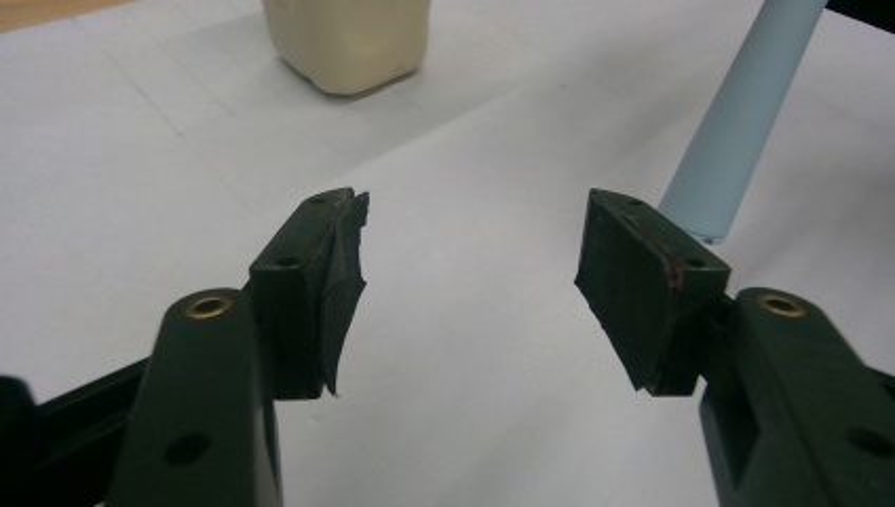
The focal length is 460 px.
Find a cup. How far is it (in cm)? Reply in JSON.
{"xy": [349, 36], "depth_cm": 24.5}
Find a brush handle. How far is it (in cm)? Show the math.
Location: (739, 117)
Edge pixels: (717, 98), (771, 125)
Apparent size = √((771 - 717)² + (125 - 98)²) = 60 px
Actual size ≈ 2.4 cm
Distance = focal length · actual size / apparent size = 460 · 2.4 / 60 = 18.4 cm
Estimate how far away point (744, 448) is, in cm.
6.6
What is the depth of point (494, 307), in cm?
20.6
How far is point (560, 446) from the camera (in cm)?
17.2
